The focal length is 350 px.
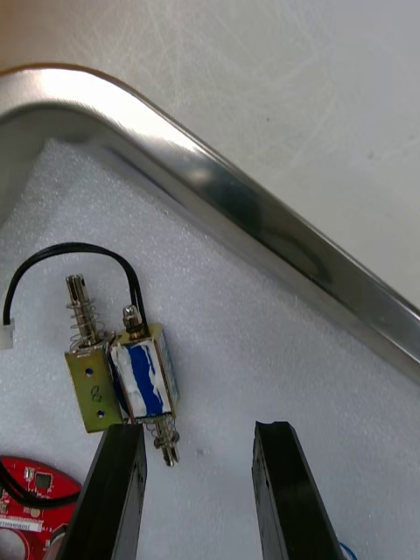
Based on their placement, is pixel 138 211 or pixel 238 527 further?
pixel 238 527

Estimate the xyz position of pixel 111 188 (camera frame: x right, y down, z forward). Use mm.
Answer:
(-31, -29, 119)

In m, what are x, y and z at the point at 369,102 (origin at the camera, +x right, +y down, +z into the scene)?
(0.057, -0.057, 0.116)

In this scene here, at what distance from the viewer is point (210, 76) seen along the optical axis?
11.4 cm

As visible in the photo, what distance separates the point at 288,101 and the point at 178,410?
4.68 inches

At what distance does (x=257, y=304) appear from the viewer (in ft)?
0.411

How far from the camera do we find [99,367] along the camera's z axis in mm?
111

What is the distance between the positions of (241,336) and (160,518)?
85 mm

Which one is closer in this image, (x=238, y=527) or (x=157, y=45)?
(x=157, y=45)

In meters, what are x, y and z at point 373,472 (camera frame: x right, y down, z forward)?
(0.069, 0.080, 0.136)

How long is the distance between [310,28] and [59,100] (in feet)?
0.277

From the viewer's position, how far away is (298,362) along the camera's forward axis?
0.129 meters

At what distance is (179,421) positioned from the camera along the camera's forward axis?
0.436ft

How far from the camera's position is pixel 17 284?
124mm

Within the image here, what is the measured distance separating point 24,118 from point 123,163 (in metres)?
0.030

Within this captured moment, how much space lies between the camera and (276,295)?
0.125 metres

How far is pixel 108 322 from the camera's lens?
0.126 metres

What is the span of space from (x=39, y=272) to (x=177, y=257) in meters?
0.050

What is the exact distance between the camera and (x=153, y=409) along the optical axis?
11.4 centimetres

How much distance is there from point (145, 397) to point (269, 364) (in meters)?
0.047
